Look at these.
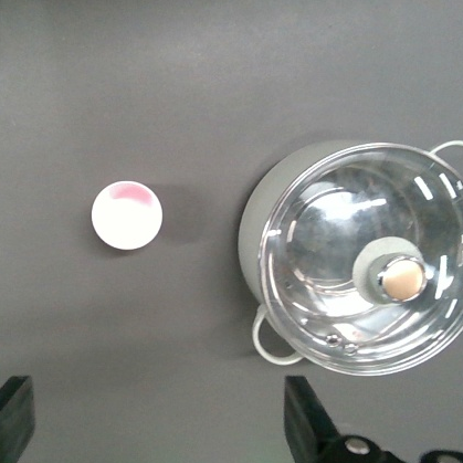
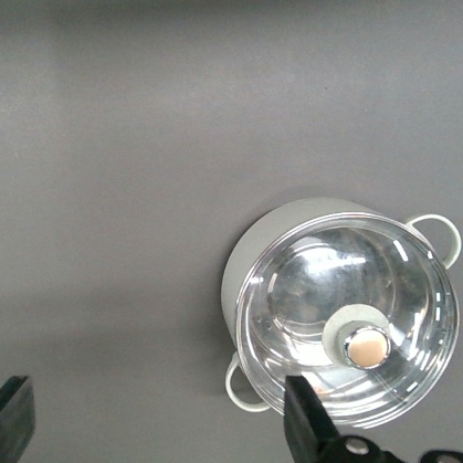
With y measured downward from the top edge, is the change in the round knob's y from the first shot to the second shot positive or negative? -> Positive.
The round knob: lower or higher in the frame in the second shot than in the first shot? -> Lower.
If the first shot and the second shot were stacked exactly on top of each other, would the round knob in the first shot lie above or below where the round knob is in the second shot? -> Above.
